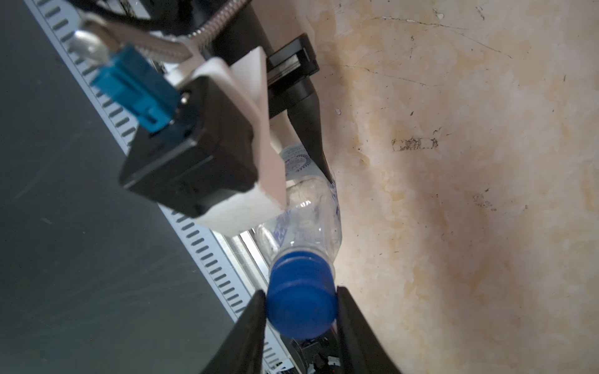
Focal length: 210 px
Please compute the straight-line distance between pixel [305, 110] and pixel [194, 213].
A. 9.1 cm
B. 12.8 cm
Answer: A.
So how far away from us is pixel [127, 226] in this picture?
A. 26.3 cm
B. 57.2 cm
C. 12.1 cm
D. 5.6 cm
Answer: A.
Taking pixel [194, 213] as the closer one, how much farther is pixel [126, 138]?
A. 17.0 cm
B. 8.6 cm
Answer: A.
Check whether the distance from the camera to pixel [305, 110] is below 5.5 cm.
A. No
B. Yes
Answer: A.
